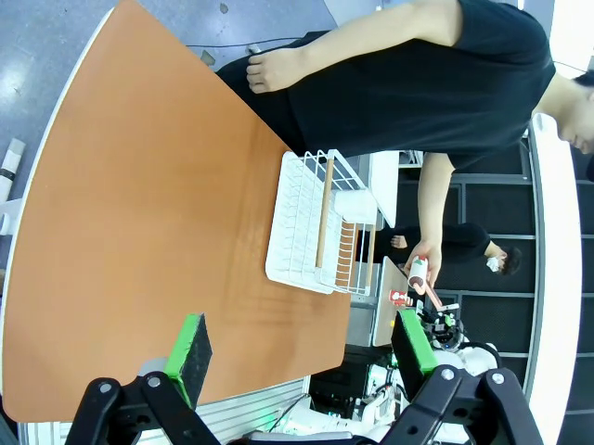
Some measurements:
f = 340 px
Compute the norm of the vector from pixel column 331, row 336 to pixel column 577, row 225. Give it in cm. 339.7 centimetres
distance camera pixel column 317, row 394
Give it in cm. 197.4 centimetres
Please report the distance between the lens and pixel column 233, row 17. Give it in cm. 177.9 centimetres
Checking: how far is pixel column 331, row 336 from my camera right now? Give it in cm. 113.4 centimetres
distance pixel column 382, row 82 and pixel column 137, row 230
Give it in cm. 55.5 centimetres
I'd like the distance from the camera to pixel column 382, row 82. Give it in cm. 65.3 centimetres
